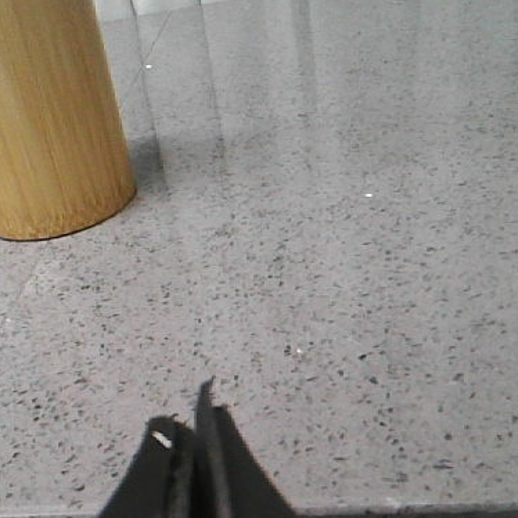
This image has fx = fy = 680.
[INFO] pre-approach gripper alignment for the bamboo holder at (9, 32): left by 7.2 centimetres, up by 6.7 centimetres
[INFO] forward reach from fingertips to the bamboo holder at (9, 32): 19.3 centimetres
